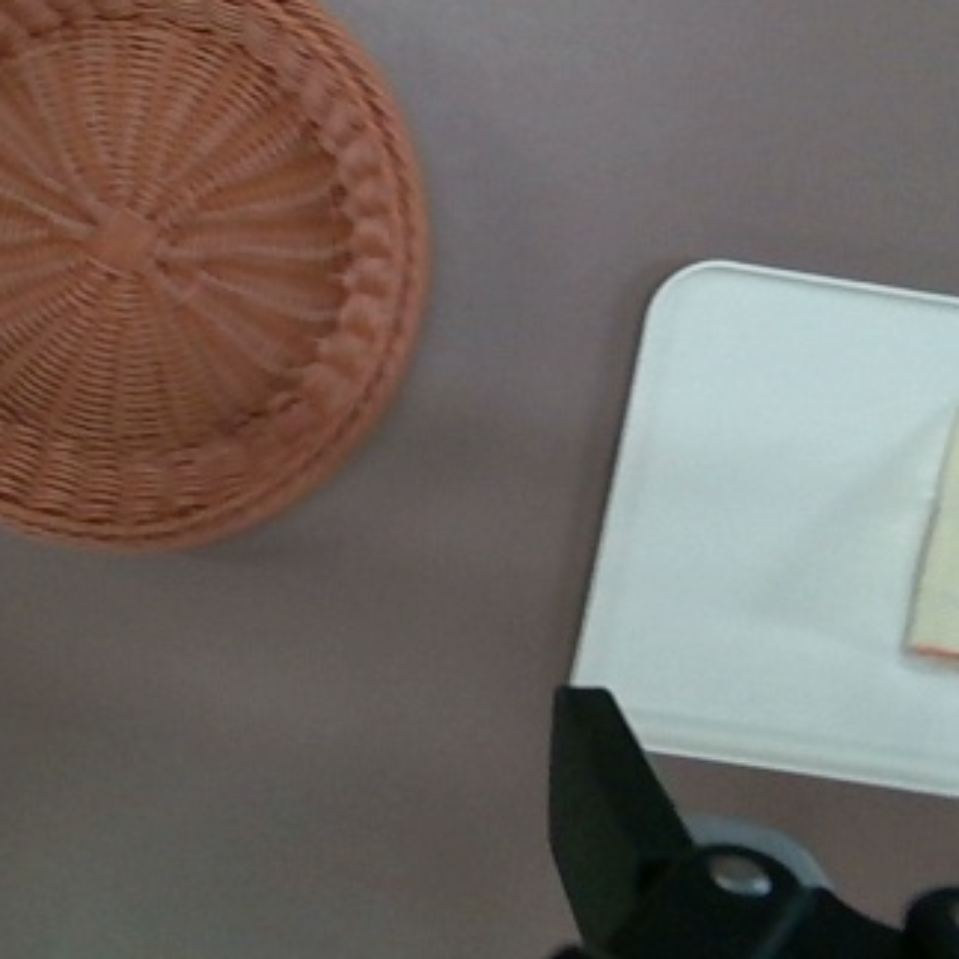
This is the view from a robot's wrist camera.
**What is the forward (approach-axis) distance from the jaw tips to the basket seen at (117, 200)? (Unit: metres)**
I'd say 0.425 metres.

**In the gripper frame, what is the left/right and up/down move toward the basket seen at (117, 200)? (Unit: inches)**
The gripper should go 3.2 inches left and 1.9 inches up.

